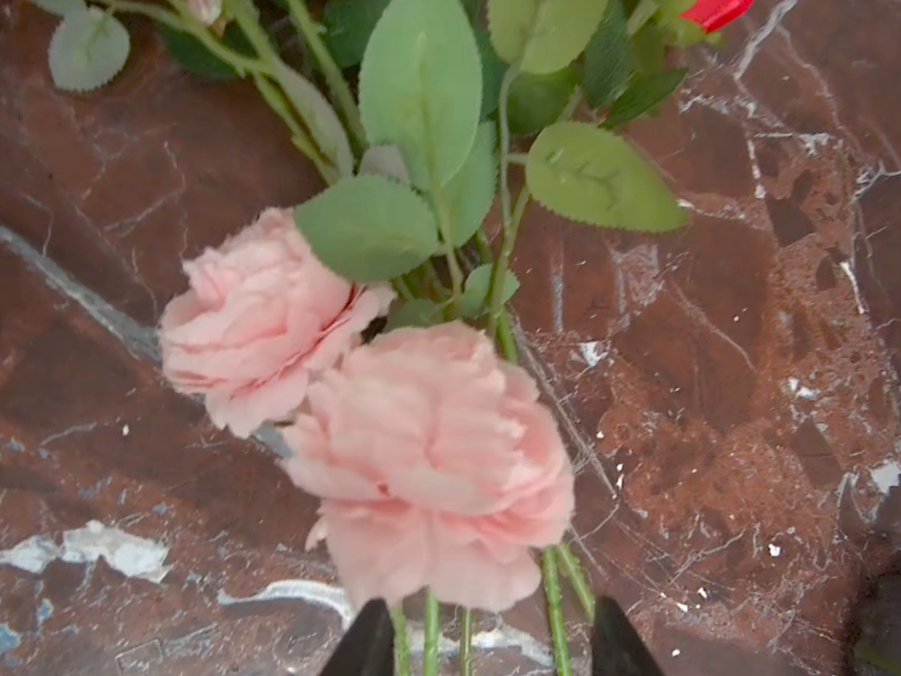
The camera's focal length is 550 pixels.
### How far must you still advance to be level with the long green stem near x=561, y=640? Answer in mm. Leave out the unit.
76

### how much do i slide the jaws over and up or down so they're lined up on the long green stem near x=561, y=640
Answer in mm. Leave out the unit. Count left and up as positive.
[-29, -112]

